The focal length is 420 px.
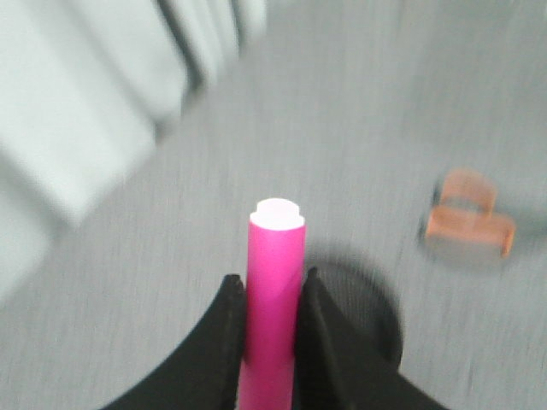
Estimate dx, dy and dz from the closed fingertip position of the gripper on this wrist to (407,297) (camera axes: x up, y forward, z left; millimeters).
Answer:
(-50, 203, -101)

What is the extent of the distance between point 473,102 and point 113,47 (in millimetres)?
375

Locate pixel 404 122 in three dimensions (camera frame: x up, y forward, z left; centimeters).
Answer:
(6.8, 43.9, -13.6)

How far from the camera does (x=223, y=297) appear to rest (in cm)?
9.7

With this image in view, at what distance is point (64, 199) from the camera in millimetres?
429

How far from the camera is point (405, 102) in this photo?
45.8 cm

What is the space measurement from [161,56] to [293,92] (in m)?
0.158

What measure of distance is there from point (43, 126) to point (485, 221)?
383mm

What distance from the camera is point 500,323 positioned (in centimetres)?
29.6

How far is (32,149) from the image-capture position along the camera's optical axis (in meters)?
0.380

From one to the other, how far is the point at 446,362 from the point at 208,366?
26.5 cm

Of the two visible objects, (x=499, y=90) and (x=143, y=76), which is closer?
(x=499, y=90)

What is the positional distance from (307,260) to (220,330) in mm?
276

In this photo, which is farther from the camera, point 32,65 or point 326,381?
point 32,65

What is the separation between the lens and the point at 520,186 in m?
0.363

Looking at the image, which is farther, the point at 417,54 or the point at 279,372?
the point at 417,54

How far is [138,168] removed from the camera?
458 mm

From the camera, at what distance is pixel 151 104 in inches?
19.87

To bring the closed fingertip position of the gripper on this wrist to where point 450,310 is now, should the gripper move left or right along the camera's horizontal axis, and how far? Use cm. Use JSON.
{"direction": "right", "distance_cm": 12.8}

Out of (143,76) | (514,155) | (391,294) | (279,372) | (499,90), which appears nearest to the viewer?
(279,372)

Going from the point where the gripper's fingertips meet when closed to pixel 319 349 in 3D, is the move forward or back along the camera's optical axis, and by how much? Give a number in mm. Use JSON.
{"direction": "back", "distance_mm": 35}

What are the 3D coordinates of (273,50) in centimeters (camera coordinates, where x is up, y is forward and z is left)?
(18.2, 56.1, 0.0)

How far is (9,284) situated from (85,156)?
13.5 centimetres

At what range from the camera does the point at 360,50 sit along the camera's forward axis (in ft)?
1.742

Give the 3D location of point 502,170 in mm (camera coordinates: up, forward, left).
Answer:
(16, 377, -203)

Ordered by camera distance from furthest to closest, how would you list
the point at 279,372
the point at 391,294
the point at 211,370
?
the point at 391,294
the point at 279,372
the point at 211,370

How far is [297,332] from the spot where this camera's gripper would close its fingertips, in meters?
0.014
